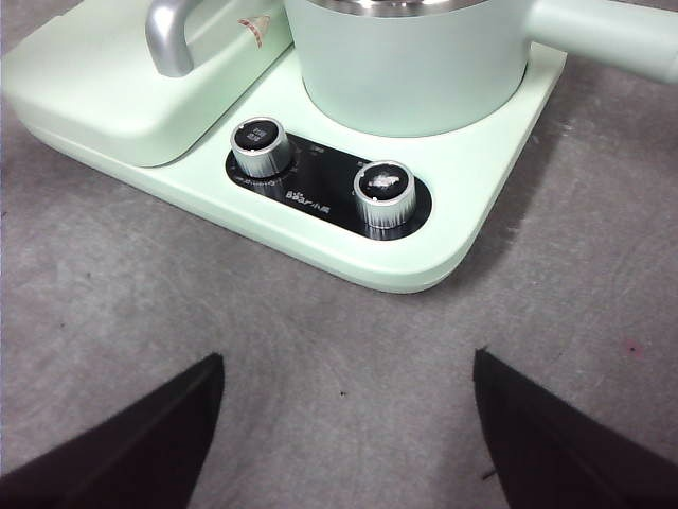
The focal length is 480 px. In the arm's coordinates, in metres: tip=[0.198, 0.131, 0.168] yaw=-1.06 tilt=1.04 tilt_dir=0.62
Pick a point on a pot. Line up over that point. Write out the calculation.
Pot: at (408, 64)
Going straight down, the gripper lands at: (398, 493)
Error right in the picture ≈ 0.026 m
Error up in the picture ≈ 0.183 m
Picture right, in the arm's axes = (cos(yaw), sin(yaw)) = (cos(-1.06), sin(-1.06)) = (0.489, -0.872)
Picture up, in the arm's axes = (-sin(yaw), cos(yaw)) = (0.872, 0.489)
Move = error right × picture right + error up × picture up = 0.026 × (0.489, -0.872) + 0.183 × (0.872, 0.489) = (0.172, 0.067) m
Target = tip + move = (0.198, 0.131) + (0.172, 0.067) = (0.370, 0.198) m
Length of the move = √(0.172² + 0.067²) = 0.185 m
Lined up before the move (within 0.02 m)? 0.185 ≥ 0.02, so no
